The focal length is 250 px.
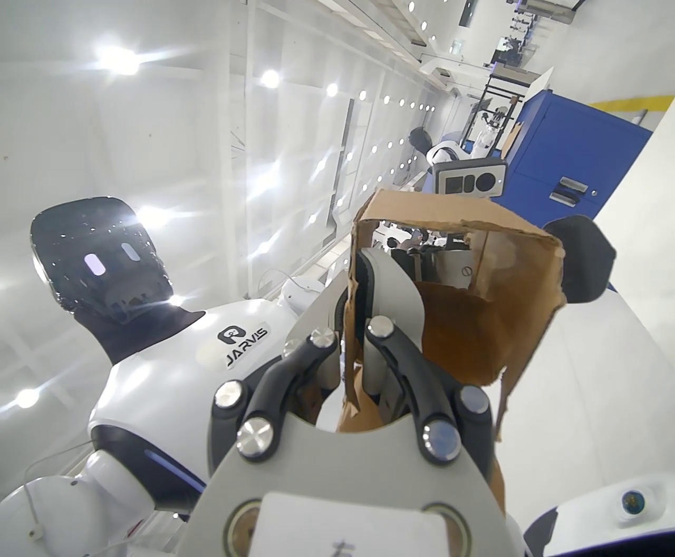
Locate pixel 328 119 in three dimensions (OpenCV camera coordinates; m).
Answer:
(-0.439, -2.978, 5.198)

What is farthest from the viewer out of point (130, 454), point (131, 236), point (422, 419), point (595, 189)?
point (595, 189)

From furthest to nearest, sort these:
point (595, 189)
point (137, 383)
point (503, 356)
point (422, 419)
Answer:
point (595, 189) → point (137, 383) → point (503, 356) → point (422, 419)

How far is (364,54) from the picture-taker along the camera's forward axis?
5.169 metres

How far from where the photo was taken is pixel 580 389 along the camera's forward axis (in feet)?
3.679

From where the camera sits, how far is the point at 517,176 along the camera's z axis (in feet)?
3.462

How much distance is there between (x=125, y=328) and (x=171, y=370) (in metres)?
0.142

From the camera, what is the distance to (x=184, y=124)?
10.852 ft

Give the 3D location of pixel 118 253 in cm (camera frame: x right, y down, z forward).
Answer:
(-35.8, -1.4, 36.1)

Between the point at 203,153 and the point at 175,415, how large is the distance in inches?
170.69

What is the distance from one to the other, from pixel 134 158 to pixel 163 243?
122.3 cm

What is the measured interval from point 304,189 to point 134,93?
3.152m

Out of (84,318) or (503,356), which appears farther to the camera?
(84,318)

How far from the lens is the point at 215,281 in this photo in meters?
4.519

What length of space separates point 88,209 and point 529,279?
0.543 m

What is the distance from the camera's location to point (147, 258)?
0.392m

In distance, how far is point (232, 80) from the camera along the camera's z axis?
354.5cm

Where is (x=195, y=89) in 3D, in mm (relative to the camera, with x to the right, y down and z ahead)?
(-2123, -2361, 3247)

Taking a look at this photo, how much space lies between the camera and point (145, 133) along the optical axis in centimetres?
300.7

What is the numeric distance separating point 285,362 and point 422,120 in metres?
8.206

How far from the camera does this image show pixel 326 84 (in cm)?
480.5

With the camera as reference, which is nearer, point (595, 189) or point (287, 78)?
point (595, 189)

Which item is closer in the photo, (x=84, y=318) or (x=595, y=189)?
(x=84, y=318)
